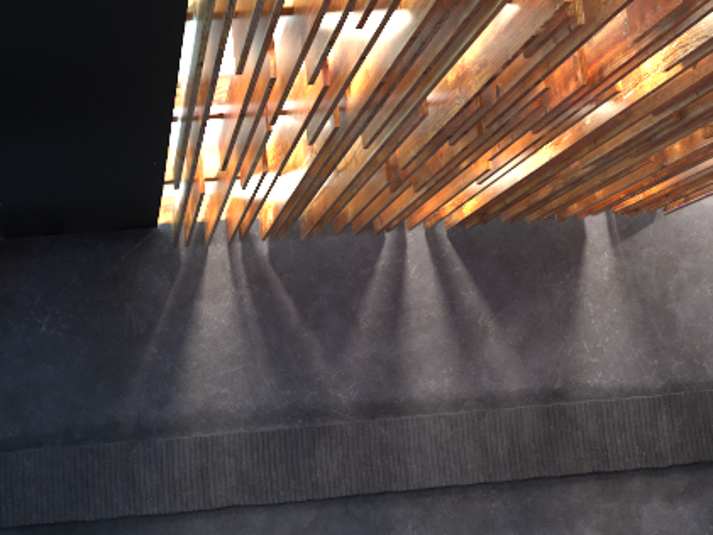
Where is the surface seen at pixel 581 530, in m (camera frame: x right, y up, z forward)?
(1.42, -1.64, 9.94)

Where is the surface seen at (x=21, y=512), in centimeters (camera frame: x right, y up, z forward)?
(-207, -148, 941)

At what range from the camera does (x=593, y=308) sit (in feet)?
33.2

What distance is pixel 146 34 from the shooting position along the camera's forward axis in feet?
16.1

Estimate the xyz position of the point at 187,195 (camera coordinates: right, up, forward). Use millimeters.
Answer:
(-869, 369, 7633)

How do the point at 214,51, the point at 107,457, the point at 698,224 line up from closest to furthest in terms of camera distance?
the point at 214,51
the point at 107,457
the point at 698,224

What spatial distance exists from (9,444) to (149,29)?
520cm

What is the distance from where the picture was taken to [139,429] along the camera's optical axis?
9593mm

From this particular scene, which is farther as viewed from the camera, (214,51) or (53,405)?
(53,405)

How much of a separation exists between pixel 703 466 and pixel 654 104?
14.2ft

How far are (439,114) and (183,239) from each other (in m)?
3.72

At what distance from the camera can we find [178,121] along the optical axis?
21.0 feet

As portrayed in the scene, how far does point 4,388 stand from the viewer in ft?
31.2

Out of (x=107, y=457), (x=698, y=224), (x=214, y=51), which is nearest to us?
(x=214, y=51)

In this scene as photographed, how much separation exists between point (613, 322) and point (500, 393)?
909 millimetres

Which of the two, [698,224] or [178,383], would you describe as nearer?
[178,383]

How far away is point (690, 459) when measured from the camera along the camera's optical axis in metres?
10.1

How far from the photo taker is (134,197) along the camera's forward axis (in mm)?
8228

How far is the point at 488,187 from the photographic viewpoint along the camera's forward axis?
8.29 m

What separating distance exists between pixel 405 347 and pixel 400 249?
2.09ft

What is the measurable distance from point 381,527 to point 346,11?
19.2ft

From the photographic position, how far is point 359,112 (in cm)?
590
